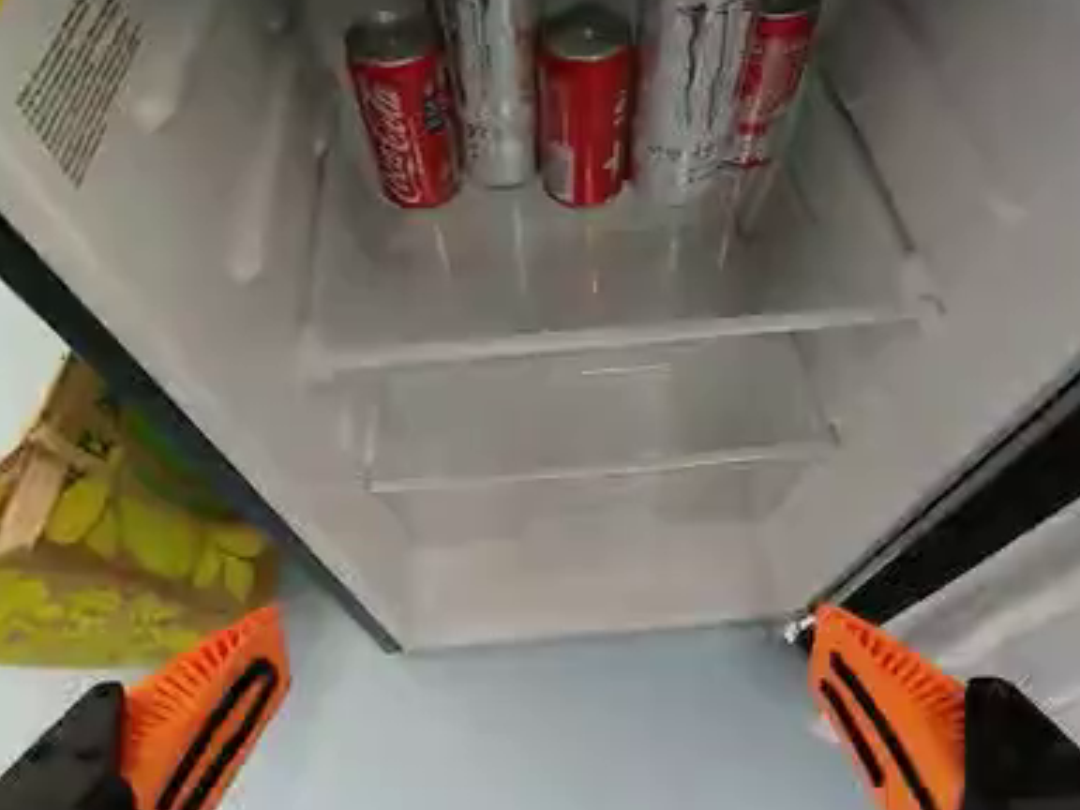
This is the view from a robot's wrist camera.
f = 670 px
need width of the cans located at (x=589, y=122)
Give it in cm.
Probably around 5 cm.
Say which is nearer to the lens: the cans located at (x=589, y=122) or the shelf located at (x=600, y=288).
It looks like the cans is nearer.
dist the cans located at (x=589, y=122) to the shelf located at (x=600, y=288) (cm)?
It's about 19 cm.
